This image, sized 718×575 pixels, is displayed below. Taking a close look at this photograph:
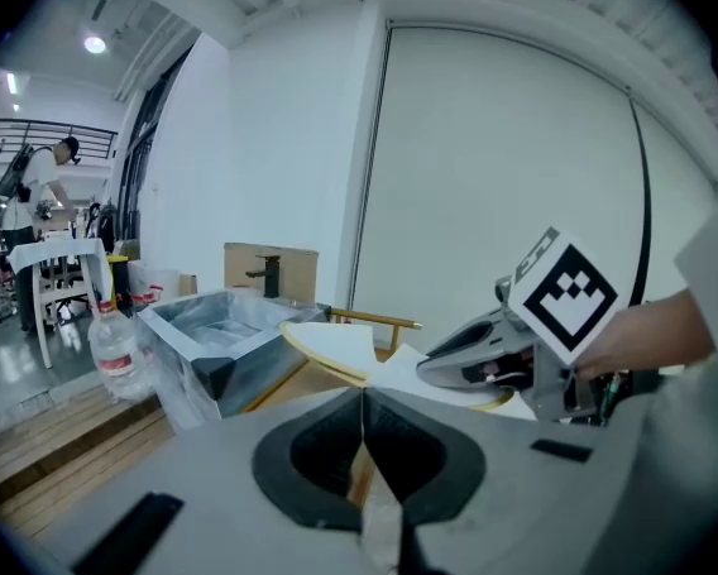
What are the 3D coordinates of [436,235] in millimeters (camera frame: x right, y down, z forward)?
(348, -233, 802)

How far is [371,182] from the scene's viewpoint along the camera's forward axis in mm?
838

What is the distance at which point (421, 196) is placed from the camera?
31.20 inches

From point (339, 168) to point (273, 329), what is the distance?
64.6cm

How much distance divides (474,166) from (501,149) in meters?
0.176

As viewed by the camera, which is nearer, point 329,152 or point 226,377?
point 226,377

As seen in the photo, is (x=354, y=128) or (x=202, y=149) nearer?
(x=354, y=128)

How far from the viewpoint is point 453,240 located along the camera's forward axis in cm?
78.7

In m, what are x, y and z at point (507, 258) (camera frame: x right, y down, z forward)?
(0.674, -0.134, 0.733)

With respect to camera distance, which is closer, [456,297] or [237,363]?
[237,363]

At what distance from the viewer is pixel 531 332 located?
107 millimetres

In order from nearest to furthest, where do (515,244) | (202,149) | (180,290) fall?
(515,244)
(202,149)
(180,290)

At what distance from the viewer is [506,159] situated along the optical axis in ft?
2.159

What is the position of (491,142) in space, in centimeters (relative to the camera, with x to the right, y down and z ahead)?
(62.2, -68.8, 66.1)

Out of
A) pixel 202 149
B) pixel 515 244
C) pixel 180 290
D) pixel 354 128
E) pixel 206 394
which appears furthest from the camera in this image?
pixel 180 290

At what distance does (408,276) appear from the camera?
2.815 feet

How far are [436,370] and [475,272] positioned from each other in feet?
2.540

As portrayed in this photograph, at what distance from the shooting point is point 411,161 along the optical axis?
0.776 meters

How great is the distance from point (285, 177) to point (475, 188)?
0.866m

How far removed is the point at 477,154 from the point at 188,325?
1427 millimetres

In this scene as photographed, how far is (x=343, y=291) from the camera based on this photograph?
850mm

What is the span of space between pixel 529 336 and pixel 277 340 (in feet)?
1.580

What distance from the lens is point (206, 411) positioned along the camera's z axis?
297mm
